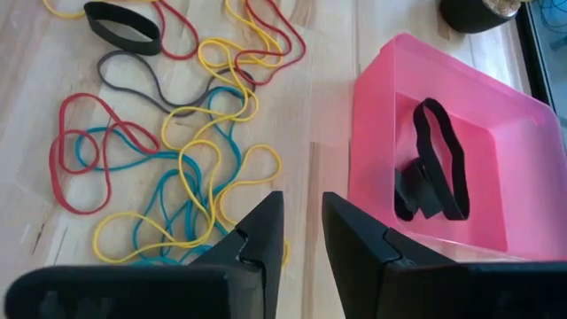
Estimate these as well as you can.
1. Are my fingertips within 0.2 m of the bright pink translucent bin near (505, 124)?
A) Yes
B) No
B) No
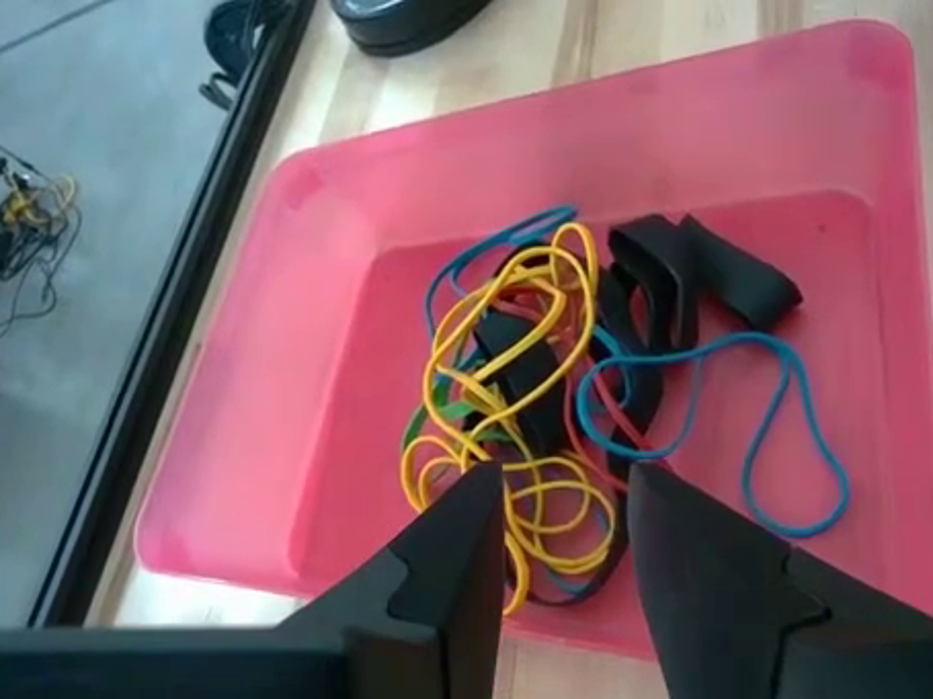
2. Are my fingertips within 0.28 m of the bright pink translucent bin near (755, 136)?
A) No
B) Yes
B) Yes
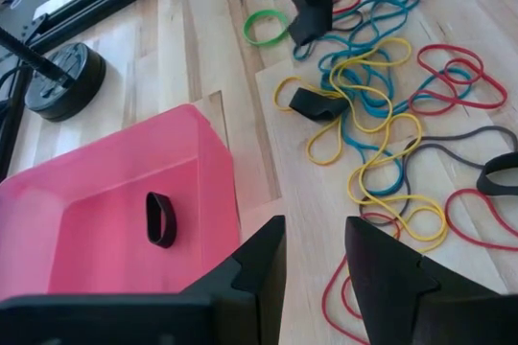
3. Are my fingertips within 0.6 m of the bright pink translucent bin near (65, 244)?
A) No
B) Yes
B) Yes
